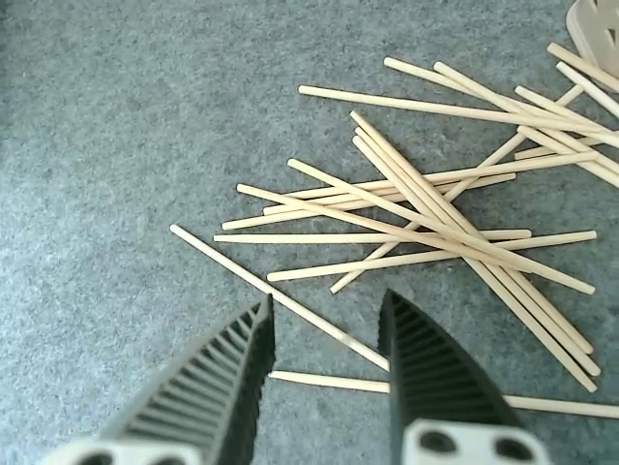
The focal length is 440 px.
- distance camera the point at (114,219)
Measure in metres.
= 0.335
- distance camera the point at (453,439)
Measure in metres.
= 0.074
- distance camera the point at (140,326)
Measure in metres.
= 0.308
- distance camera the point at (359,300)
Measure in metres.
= 0.274
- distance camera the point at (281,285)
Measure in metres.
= 0.289
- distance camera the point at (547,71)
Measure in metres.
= 0.279
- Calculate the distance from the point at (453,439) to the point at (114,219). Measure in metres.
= 0.316
